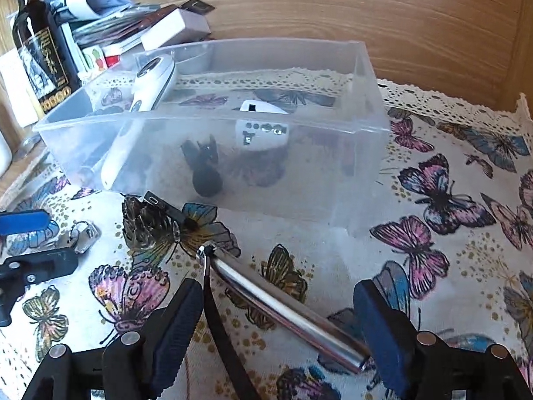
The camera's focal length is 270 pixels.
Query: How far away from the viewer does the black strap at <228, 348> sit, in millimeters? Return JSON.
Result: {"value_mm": 118}
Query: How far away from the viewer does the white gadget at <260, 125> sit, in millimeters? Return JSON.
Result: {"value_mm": 115}
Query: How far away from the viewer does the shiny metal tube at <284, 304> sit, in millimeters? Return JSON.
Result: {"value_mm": 121}
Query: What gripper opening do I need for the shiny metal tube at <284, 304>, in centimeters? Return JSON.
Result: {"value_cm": 1.4}
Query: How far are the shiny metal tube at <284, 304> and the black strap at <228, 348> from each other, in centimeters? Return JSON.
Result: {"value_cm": 3.5}
